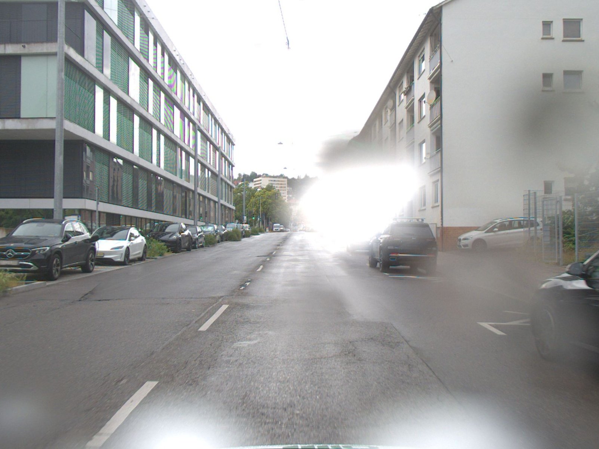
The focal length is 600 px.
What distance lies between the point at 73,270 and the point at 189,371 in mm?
12404

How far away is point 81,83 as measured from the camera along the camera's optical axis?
32592 mm

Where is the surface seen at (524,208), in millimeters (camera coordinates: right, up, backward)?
(11932, 791, -32083)

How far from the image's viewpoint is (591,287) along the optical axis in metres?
6.59

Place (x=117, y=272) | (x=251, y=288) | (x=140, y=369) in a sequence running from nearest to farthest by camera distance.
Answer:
(x=140, y=369) → (x=251, y=288) → (x=117, y=272)

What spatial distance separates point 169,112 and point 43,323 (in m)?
45.9

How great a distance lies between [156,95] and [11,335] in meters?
42.4

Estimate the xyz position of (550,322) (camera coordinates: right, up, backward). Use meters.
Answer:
(3.08, -1.15, -7.44)

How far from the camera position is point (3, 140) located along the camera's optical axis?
32349mm

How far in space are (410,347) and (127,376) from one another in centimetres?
387

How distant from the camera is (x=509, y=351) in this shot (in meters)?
8.25

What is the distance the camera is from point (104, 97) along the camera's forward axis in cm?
3649

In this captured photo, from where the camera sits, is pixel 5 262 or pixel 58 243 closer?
pixel 5 262

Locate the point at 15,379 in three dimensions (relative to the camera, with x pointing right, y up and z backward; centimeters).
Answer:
(-313, -163, -666)

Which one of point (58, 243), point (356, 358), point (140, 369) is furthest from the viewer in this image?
point (58, 243)

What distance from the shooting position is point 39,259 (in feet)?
53.7

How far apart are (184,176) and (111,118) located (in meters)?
23.1

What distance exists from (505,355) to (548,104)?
2807 cm

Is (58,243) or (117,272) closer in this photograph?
(58,243)

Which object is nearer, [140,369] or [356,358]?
[140,369]

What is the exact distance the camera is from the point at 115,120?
1519 inches

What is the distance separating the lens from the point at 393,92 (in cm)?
4875

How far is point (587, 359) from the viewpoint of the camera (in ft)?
21.4
